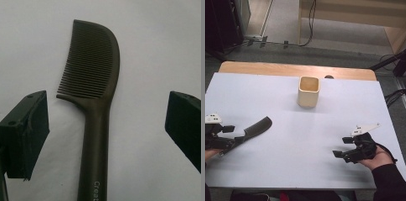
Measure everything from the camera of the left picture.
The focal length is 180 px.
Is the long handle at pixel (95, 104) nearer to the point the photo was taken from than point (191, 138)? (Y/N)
N.
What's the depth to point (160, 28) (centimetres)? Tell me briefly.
Depth: 24.4 cm.
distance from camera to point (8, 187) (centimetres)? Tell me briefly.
Approximately 11.5 cm.
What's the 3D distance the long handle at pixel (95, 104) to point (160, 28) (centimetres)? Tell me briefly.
It comes to 15.8 cm.
